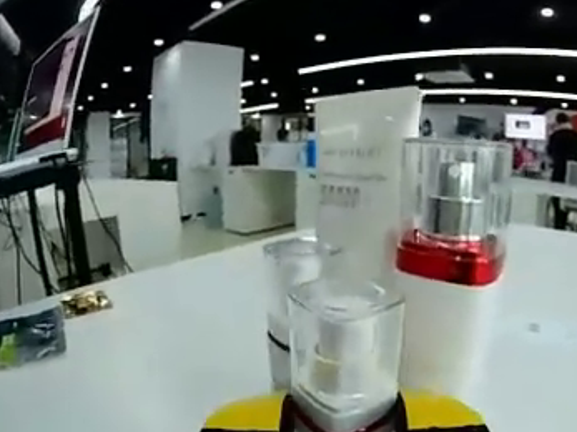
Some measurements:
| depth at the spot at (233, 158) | 380 cm |
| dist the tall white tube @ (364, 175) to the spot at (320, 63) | 557 cm |
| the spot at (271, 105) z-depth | 570 cm |
